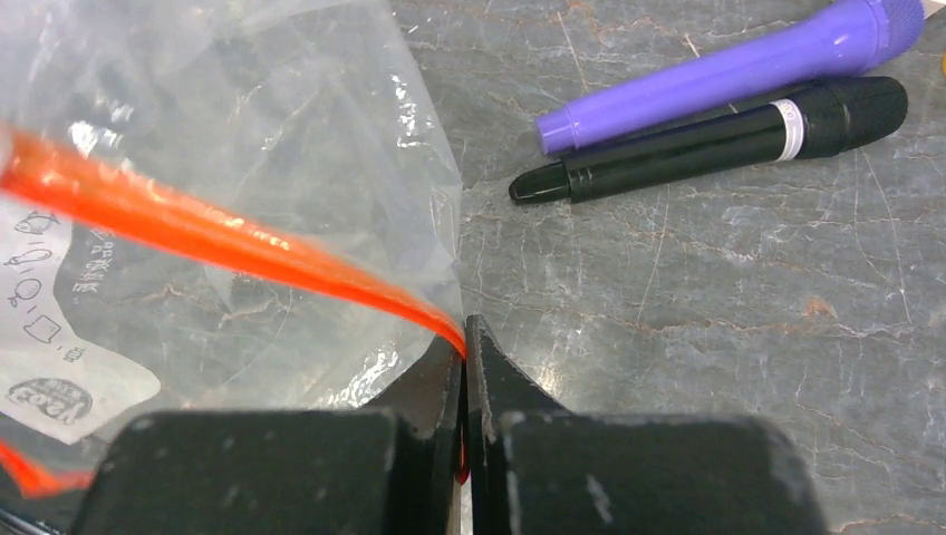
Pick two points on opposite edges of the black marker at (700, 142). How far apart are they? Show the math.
Actual size ~ 23.2 cm
Edges: (513, 180), (907, 102)
Apparent size = sqrt((907 - 513)**2 + (180 - 102)**2) = 402 px
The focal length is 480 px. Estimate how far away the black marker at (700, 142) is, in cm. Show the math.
Depth = focal length * actual size / apparent size = 480 * 23.2 / 402 = 27.7 cm
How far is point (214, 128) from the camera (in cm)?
34.0
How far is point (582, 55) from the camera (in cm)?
33.2
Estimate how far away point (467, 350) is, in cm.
11.2
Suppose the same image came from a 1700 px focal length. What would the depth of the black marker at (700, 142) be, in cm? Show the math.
Depth = focal length * actual size / apparent size = 1700 * 23.2 / 402 = 98.1 cm
